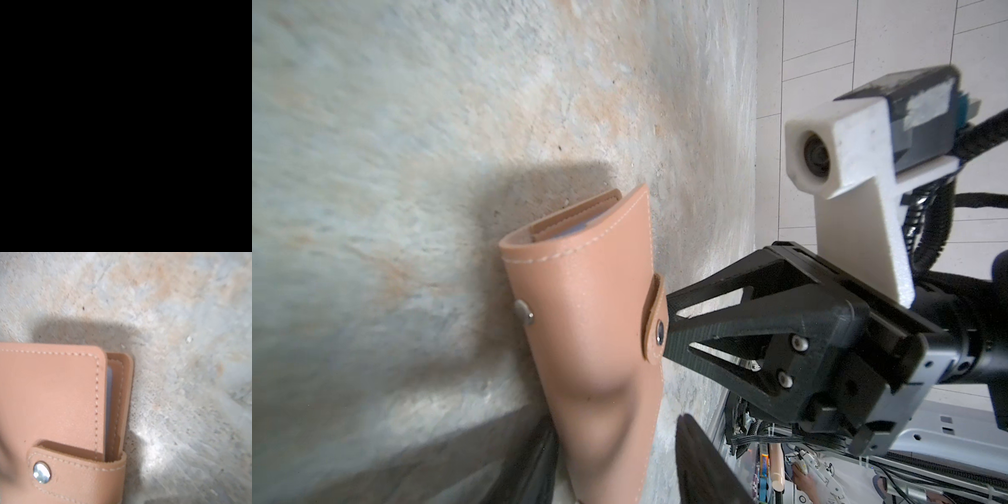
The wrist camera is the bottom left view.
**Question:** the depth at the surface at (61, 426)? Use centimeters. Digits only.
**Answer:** 8.4

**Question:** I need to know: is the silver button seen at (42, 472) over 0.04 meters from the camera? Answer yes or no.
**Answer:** yes

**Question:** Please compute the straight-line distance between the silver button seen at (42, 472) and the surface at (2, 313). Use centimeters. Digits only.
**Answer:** 10.8

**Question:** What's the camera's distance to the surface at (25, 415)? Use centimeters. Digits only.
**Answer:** 9.2

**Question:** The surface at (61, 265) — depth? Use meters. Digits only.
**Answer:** 0.112

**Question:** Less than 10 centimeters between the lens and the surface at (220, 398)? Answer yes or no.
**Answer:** yes

